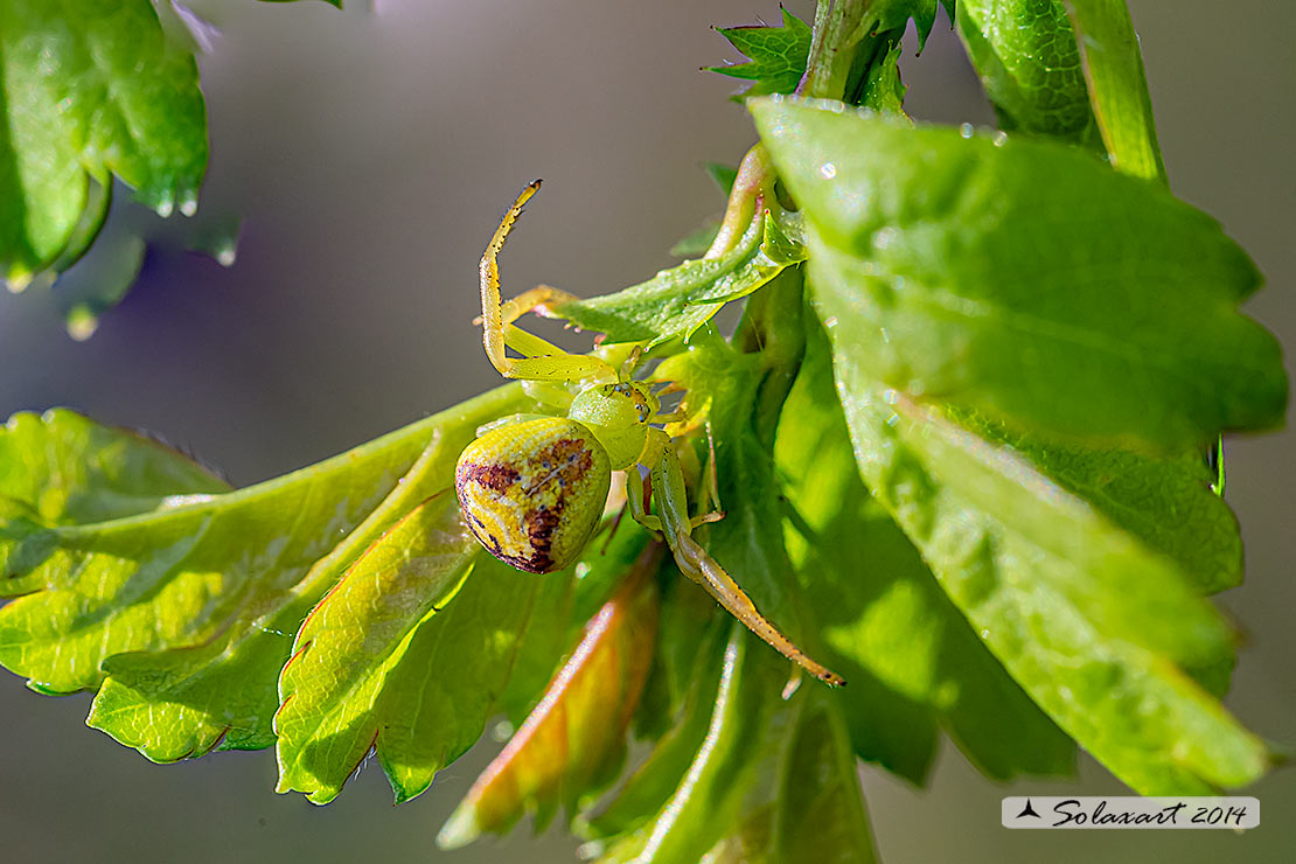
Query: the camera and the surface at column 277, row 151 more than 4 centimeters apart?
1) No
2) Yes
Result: 2)
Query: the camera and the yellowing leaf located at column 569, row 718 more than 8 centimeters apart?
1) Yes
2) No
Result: 2)
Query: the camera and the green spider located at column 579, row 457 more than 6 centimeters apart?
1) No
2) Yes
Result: 1)
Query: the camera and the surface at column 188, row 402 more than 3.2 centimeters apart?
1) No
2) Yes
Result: 2)
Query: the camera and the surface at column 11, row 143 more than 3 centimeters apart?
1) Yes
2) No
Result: 1)
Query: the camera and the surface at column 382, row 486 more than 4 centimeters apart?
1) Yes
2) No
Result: 1)
